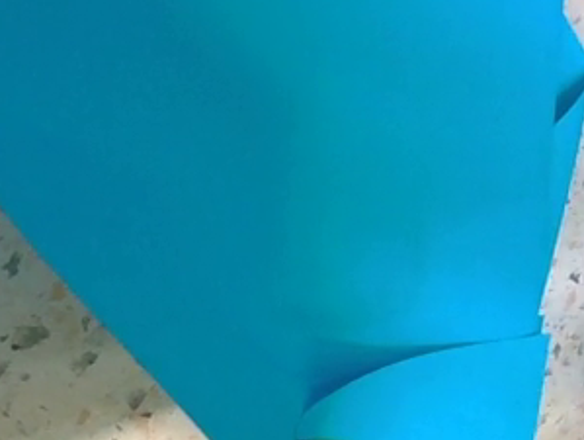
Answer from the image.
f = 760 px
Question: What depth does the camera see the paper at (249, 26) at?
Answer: about 9.2 cm

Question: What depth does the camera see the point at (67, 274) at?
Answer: about 9.3 cm

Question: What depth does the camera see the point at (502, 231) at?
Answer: about 11.8 cm

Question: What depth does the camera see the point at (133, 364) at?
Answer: about 10.1 cm

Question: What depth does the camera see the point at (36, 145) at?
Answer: about 8.6 cm

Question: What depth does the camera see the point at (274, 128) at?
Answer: about 9.8 cm

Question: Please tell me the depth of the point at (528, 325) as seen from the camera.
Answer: about 12.9 cm

